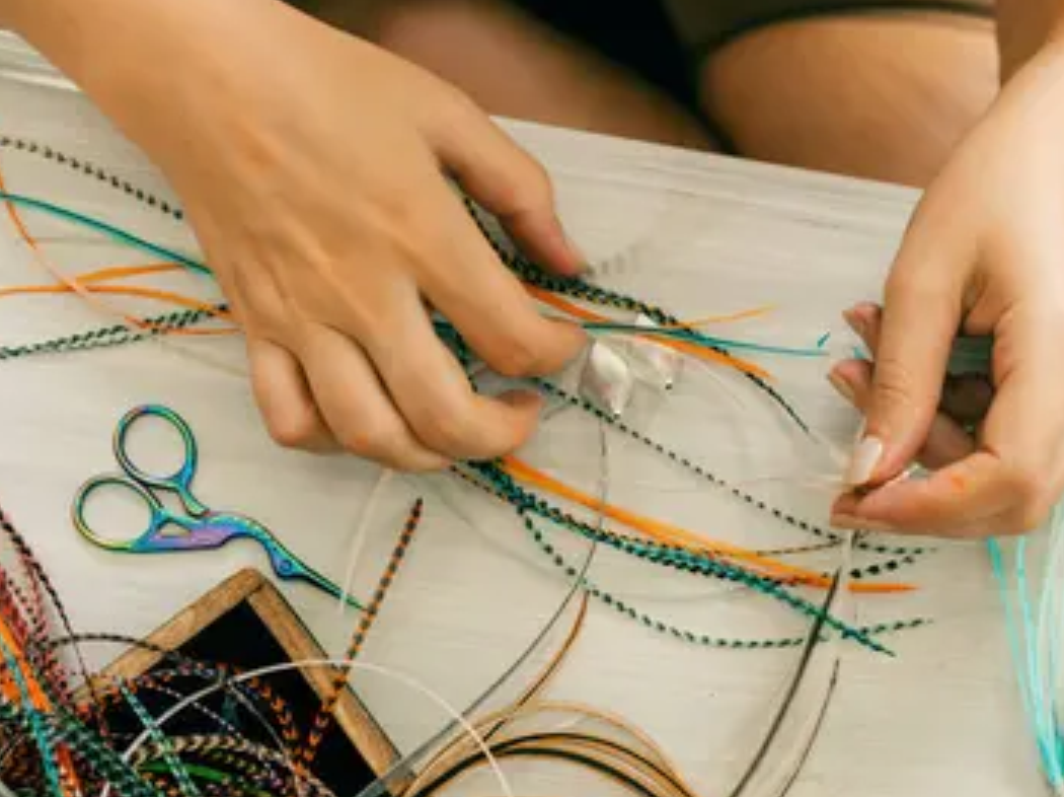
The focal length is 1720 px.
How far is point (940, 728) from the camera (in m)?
0.525
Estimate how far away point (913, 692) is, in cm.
52.5
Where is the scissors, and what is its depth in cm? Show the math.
Pixel: (193, 509)
Opposite edges: (107, 473), (357, 606)
Size in the image = √((357 - 107)² + (606 - 473)²) = 283 px
Physical size ≈ 8.3 cm
Depth = focal length × physical size / size in the image = 1720 × 8.3 / 283 = 50.4 cm
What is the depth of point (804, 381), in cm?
52.2
